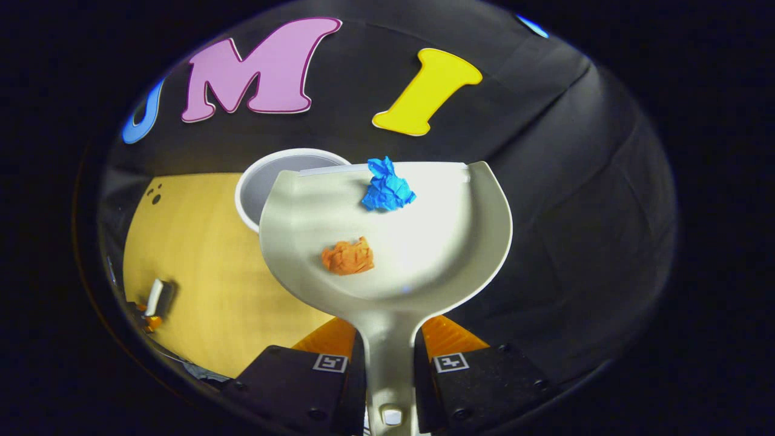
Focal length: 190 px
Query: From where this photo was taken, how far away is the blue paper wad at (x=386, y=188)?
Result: 17 centimetres
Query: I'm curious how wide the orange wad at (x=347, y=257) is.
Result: 5 centimetres
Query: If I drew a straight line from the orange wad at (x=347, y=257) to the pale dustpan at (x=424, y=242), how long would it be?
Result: 7 centimetres
